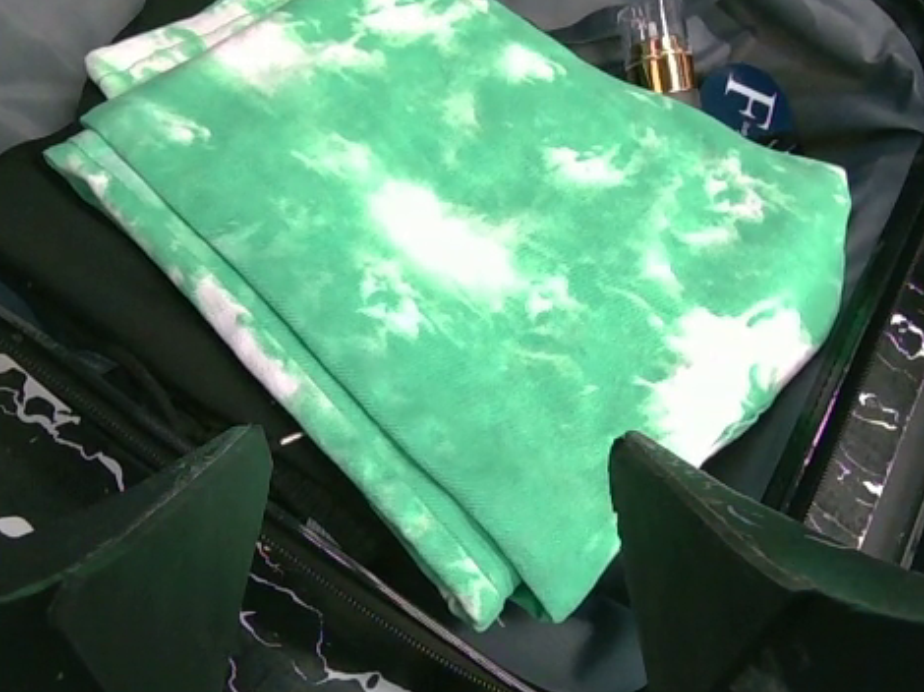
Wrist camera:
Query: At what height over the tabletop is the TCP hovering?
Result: 226 millimeters
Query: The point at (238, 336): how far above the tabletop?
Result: 95 millimeters
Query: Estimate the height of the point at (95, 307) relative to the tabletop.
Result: 94 millimeters
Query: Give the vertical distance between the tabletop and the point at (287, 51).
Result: 72 millimeters
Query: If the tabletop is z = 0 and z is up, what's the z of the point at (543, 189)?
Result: 83 millimeters
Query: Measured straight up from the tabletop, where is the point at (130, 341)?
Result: 94 millimeters
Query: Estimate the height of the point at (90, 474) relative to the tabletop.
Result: 0 millimeters
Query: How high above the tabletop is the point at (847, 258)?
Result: 97 millimeters
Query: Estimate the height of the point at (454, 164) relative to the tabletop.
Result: 77 millimeters
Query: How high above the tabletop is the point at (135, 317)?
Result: 93 millimeters
